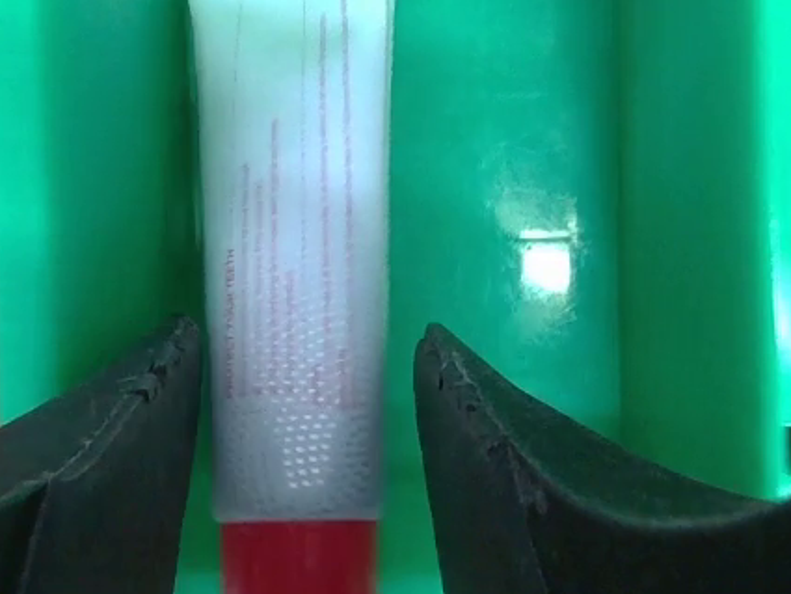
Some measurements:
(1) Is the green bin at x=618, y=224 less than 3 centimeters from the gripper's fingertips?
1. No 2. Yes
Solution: 1.
